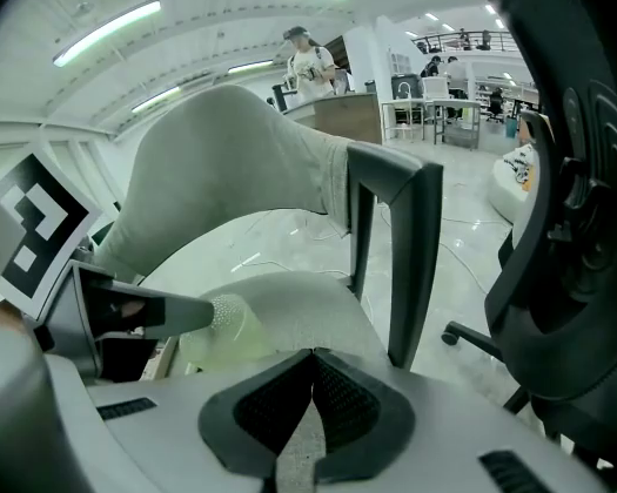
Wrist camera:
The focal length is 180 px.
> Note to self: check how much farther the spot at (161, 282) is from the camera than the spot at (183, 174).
1.016 meters more distance.
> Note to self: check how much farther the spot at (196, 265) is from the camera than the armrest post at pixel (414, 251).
1.239 meters more distance.
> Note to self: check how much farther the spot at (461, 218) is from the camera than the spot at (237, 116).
0.651 meters more distance.
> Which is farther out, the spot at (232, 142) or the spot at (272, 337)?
It would be the spot at (232, 142).
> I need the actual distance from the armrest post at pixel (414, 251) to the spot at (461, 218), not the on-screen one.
roughly 1.238 meters
